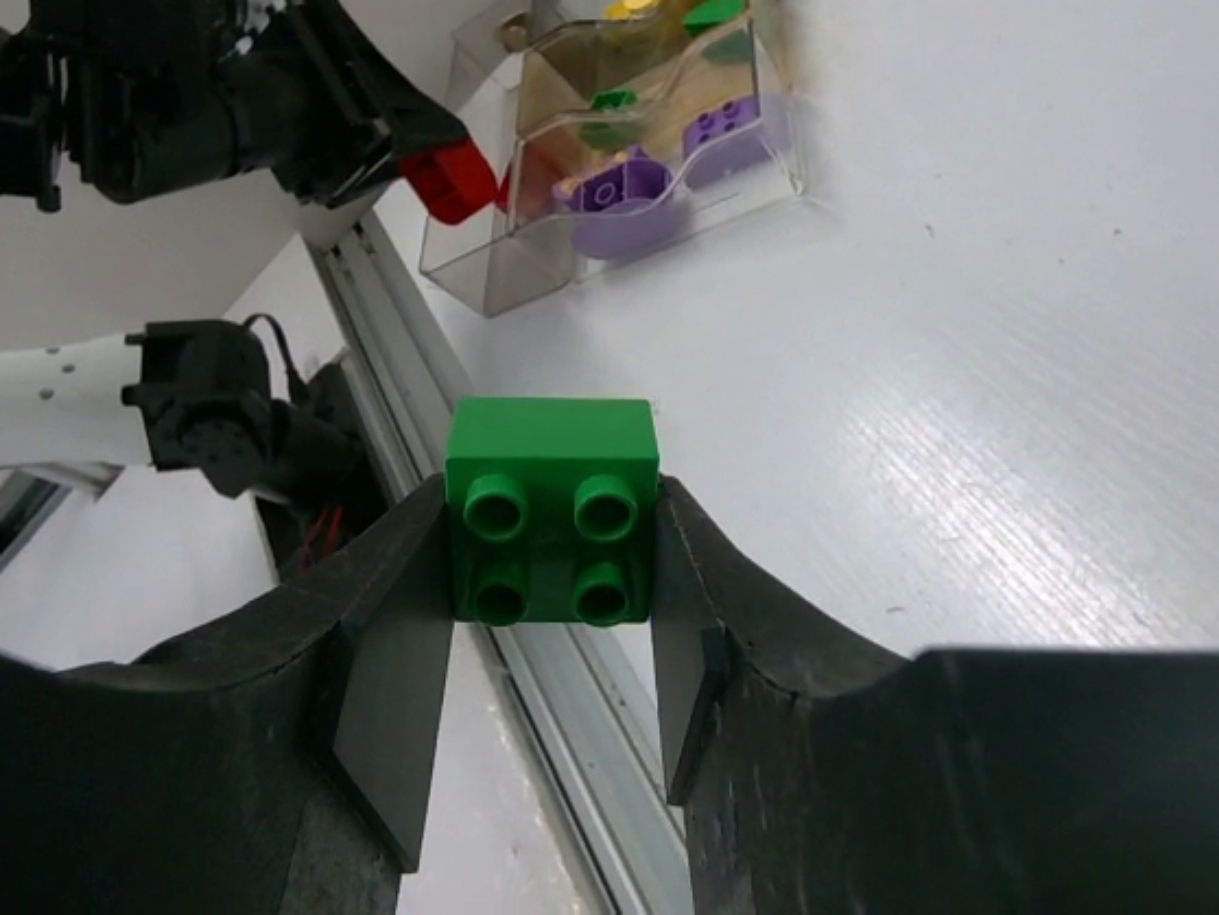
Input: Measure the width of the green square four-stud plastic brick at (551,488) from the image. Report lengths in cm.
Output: About 3.1 centimetres.
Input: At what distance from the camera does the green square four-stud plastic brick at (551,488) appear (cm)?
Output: About 12.5 centimetres.
